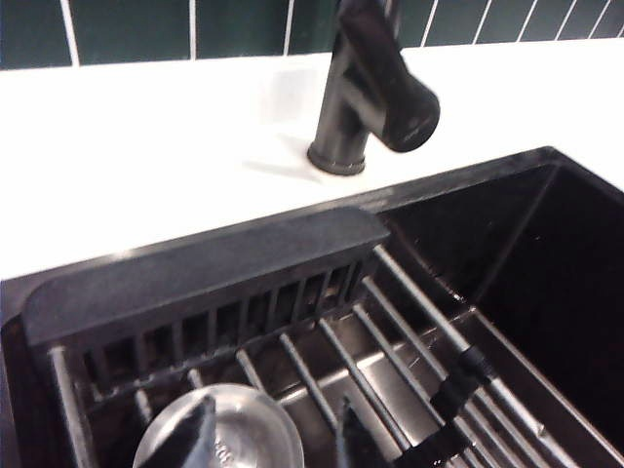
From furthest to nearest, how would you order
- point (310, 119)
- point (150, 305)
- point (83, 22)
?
point (310, 119) > point (83, 22) > point (150, 305)

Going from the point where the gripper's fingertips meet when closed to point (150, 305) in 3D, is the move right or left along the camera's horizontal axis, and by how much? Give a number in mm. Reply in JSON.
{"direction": "left", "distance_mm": 76}

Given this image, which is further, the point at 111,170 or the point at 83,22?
the point at 111,170

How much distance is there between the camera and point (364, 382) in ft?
0.953

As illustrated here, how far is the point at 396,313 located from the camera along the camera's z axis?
0.988 feet

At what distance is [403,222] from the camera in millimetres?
344

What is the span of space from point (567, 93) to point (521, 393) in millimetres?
387

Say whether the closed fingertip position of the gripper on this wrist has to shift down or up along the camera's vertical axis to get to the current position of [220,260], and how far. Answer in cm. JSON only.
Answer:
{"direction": "up", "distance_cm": 2.3}

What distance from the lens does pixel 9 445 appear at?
164 millimetres

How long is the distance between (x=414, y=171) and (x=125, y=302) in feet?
0.818

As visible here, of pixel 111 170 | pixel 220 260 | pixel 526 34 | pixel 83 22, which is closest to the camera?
pixel 220 260

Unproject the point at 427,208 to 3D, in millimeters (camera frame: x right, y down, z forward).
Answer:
(85, -21, 351)

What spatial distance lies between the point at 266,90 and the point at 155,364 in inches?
8.71

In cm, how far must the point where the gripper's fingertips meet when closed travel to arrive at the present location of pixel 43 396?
16.8

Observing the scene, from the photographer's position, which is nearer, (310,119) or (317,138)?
(317,138)

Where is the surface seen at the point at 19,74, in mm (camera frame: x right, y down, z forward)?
(-183, -98, 270)

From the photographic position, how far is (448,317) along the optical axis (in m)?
0.516

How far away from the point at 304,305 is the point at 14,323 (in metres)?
0.163

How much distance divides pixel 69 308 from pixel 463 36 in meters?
0.437

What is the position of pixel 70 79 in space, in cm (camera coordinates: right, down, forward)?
(-15.9, -9.9, 28.2)

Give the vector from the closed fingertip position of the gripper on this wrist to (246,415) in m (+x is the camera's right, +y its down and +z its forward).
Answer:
(-0.032, 0.063, 0.153)

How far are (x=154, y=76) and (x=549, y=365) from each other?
467 millimetres

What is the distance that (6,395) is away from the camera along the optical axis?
0.178 m

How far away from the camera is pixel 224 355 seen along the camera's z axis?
0.933 ft

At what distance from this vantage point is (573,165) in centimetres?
42.3

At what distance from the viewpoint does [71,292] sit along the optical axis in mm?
219
